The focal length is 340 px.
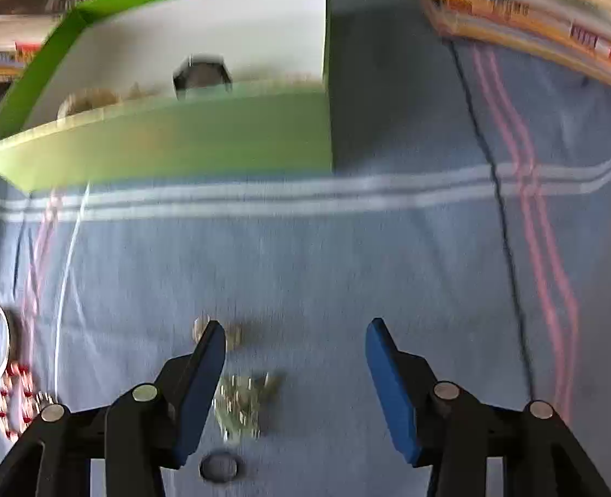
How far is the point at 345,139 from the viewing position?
0.207m

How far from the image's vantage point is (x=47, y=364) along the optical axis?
0.172m

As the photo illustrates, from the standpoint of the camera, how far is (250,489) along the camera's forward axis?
14.1 cm

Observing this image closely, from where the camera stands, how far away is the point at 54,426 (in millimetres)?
55

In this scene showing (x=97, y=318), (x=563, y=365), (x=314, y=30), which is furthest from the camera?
(x=314, y=30)

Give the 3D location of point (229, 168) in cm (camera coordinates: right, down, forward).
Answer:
(-4.6, -4.9, 19.7)

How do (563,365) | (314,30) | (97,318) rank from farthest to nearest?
(314,30), (97,318), (563,365)

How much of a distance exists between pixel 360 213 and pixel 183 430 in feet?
0.490

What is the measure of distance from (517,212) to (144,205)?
0.791ft

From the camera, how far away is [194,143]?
6.71 inches

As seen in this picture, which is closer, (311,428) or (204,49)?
(311,428)

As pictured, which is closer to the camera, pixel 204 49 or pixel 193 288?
pixel 193 288

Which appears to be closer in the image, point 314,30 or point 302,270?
point 302,270

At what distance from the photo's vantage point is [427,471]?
0.444ft

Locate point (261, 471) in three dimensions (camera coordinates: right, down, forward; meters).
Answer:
(-0.022, 0.115, 0.144)

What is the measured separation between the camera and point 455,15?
8.25 inches

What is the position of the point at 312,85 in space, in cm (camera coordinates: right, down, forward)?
(0.3, -6.9, 13.0)

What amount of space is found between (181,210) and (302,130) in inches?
3.73

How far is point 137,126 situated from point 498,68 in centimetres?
26.3

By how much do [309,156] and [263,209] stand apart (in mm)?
41

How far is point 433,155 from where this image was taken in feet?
0.644

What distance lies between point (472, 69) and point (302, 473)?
0.293 meters

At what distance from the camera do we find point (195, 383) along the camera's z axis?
0.266 feet
